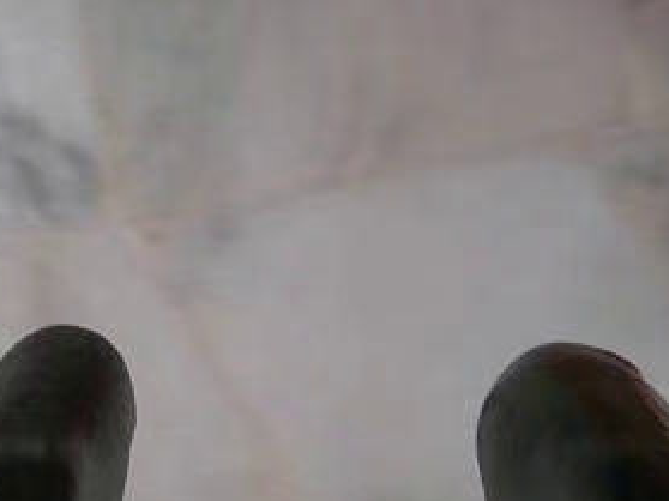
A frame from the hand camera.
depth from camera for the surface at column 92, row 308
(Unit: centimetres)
64.9

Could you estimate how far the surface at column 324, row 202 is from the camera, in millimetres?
670

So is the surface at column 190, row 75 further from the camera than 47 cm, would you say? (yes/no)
Yes.

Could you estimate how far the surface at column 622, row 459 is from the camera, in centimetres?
7.8

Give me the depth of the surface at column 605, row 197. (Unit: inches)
26.8

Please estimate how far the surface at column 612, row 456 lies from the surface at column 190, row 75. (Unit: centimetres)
62.9

